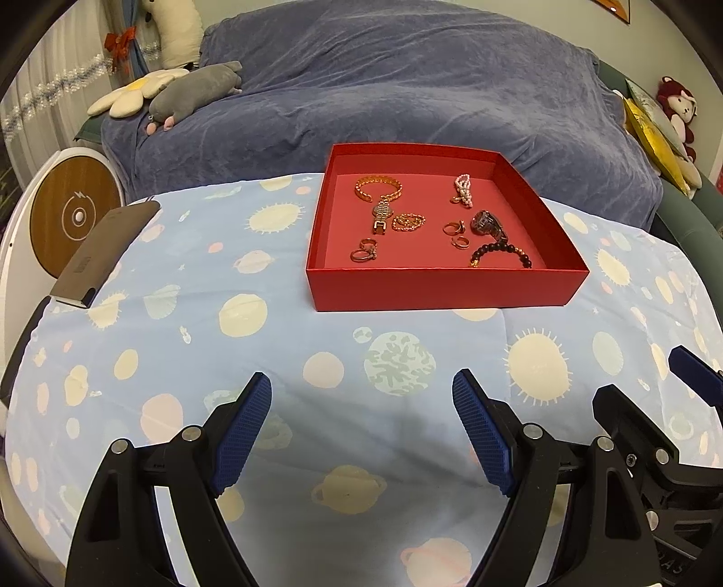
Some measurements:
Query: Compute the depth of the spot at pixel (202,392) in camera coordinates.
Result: 18 centimeters
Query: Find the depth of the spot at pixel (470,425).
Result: 9 centimeters
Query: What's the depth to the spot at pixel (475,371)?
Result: 19 centimeters
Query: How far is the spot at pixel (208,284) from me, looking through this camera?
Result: 25 centimeters
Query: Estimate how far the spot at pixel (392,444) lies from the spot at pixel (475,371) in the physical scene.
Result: 8 centimeters
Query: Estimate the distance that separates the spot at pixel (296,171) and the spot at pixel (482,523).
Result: 86 centimeters
